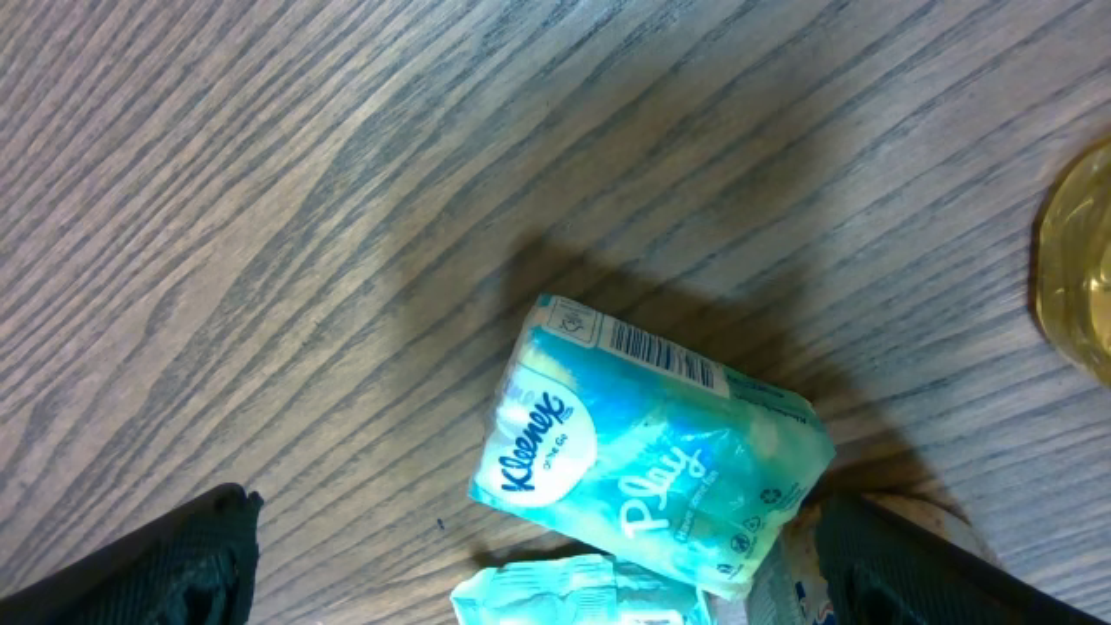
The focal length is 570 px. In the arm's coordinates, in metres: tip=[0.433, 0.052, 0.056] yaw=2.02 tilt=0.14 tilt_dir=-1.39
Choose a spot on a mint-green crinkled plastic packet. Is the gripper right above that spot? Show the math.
Mint-green crinkled plastic packet: at (653, 453)
Going straight down, the gripper lands at: (570, 408)
Error right in the picture ≈ 0.018 m
Error up in the picture ≈ -0.010 m
Picture right, in the arm's axes = (cos(yaw), sin(yaw)) = (cos(2.02), sin(2.02)) = (-0.434, 0.901)
Picture up, in the arm's axes = (-sin(yaw), cos(yaw)) = (-0.901, -0.434)
Move = error right × picture right + error up × picture up = 0.018 × (-0.434, 0.901) + (-0.010) × (-0.901, -0.434) = (0.001, 0.021) m
Target = tip + move = (0.433, 0.052) + (0.001, 0.021) = (0.434, 0.073) m
Length of the move = √(0.001² + 0.021²) = 0.021 m
Lined up (within 0.02 m)? 0.021 ≥ 0.02, so no
